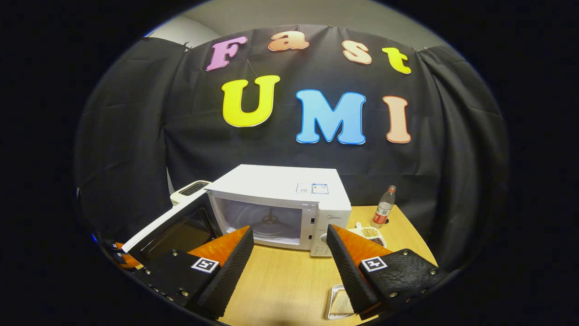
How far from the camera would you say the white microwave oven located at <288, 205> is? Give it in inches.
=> Depth: 13.6 in.
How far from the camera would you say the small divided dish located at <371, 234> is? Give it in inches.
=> Depth: 17.5 in.
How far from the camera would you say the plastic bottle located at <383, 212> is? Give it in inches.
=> Depth: 18.6 in.
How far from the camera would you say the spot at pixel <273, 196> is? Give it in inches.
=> Depth: 13.9 in.
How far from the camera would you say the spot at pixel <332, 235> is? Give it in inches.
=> Depth: 4.8 in.
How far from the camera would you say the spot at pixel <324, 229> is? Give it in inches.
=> Depth: 13.0 in.
